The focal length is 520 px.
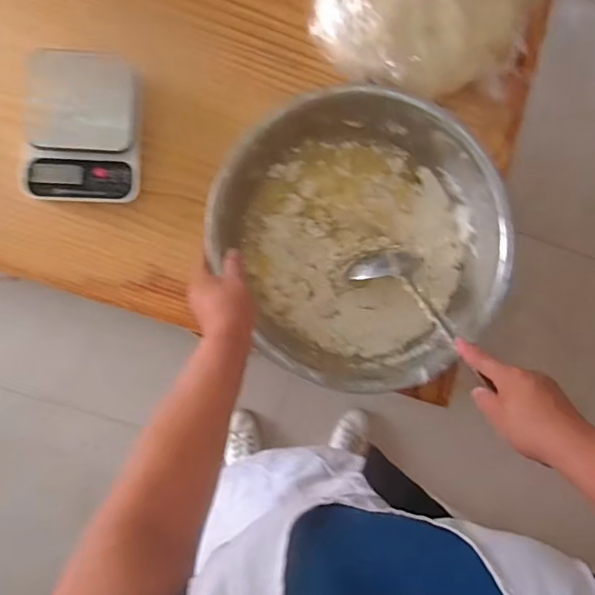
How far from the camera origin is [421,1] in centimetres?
63.8

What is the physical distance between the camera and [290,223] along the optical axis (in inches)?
24.13

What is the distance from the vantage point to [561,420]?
437 millimetres

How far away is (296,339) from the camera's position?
1.994ft

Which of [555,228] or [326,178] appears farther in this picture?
[555,228]

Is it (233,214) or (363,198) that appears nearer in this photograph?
(233,214)

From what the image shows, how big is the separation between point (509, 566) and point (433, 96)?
0.55 meters

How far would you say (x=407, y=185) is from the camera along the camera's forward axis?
25.71 inches

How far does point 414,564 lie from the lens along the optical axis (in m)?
0.28

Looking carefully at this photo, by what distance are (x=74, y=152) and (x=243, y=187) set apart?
0.20 metres

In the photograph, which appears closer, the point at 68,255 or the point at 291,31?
the point at 68,255

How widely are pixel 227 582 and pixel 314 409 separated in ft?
3.33

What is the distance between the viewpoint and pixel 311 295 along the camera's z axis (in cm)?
62.9

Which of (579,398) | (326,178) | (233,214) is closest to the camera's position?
(233,214)

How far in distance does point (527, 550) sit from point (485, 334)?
1341 mm

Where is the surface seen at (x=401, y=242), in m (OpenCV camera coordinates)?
(0.129, -0.068, 0.644)

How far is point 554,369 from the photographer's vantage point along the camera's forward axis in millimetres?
1483

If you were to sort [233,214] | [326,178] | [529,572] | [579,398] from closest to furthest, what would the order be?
[529,572], [233,214], [326,178], [579,398]

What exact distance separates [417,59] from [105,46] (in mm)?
385

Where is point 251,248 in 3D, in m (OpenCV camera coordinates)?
(-0.054, -0.058, 0.608)

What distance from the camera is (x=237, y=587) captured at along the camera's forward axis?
26.8 centimetres

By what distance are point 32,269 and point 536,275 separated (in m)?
1.30

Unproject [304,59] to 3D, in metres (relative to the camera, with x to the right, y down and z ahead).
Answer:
(0.009, -0.308, 0.670)
